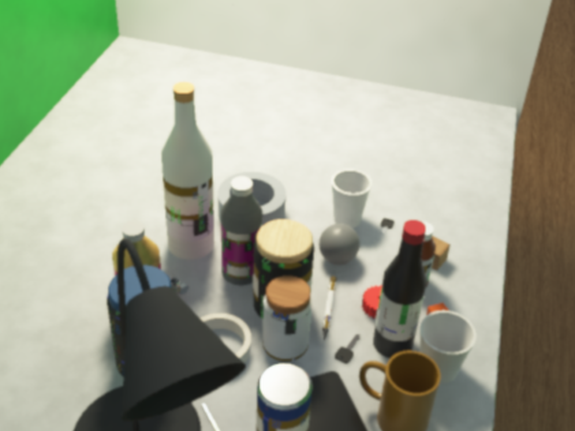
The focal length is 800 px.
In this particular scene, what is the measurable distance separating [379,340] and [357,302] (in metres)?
0.101

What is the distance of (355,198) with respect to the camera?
1306 mm

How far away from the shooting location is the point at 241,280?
1247mm

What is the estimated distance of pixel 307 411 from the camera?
98.1cm

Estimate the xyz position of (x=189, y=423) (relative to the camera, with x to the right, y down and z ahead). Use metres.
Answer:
(-0.125, 0.267, 1.046)

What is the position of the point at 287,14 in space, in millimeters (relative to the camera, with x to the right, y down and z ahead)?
(0, -423, 1668)

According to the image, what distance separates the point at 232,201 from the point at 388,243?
31.0 cm

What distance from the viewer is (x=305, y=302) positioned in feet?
3.541

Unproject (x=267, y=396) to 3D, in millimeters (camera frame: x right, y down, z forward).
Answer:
(-23, 213, 956)

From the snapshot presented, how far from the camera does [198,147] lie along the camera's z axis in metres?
1.168

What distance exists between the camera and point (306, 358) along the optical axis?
1.153m

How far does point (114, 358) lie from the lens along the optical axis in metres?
1.143

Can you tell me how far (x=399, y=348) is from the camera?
3.743 feet

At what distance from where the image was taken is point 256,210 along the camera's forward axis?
1.178 meters

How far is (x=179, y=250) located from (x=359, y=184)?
0.321m
